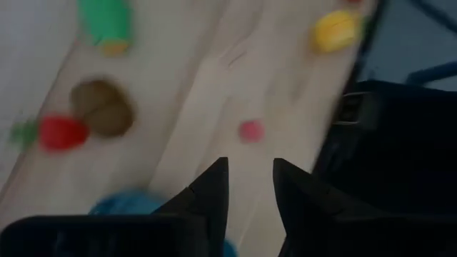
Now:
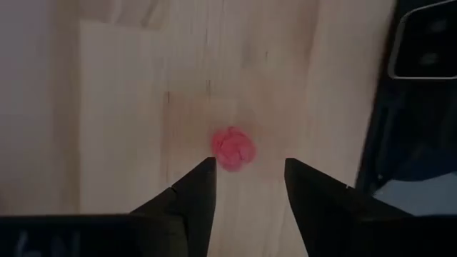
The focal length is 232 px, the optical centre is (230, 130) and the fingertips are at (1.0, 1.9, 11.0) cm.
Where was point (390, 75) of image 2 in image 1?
[336, 120]
